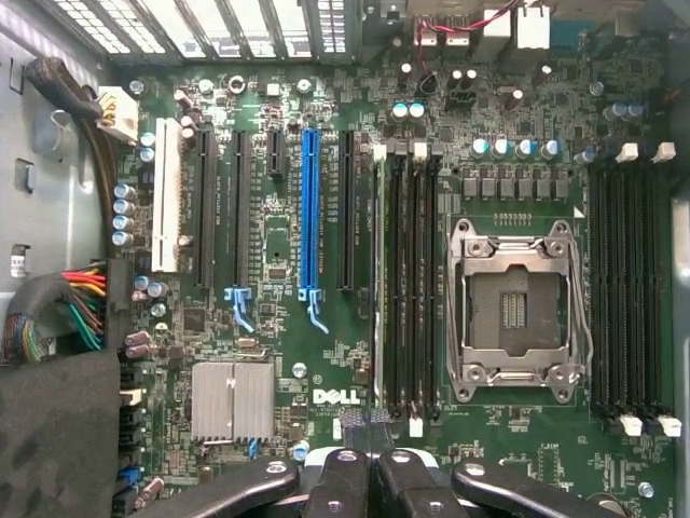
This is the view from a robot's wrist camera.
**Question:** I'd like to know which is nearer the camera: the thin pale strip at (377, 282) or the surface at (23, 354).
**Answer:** surface at (23, 354)

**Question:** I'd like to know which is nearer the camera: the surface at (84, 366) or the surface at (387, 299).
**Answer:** surface at (84, 366)

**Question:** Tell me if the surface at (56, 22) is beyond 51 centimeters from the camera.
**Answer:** no

